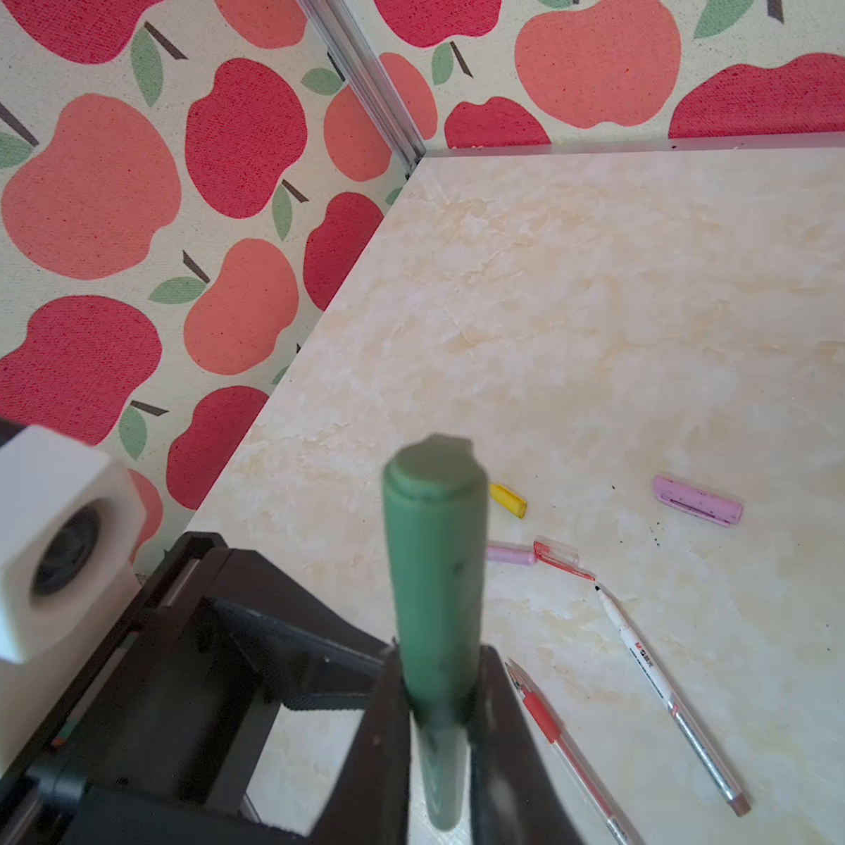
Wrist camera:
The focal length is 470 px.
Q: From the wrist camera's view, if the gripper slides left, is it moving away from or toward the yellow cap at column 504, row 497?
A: Away from.
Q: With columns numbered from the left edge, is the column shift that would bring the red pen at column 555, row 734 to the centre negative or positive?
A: Negative.
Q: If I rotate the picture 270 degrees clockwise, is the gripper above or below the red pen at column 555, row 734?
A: Below.
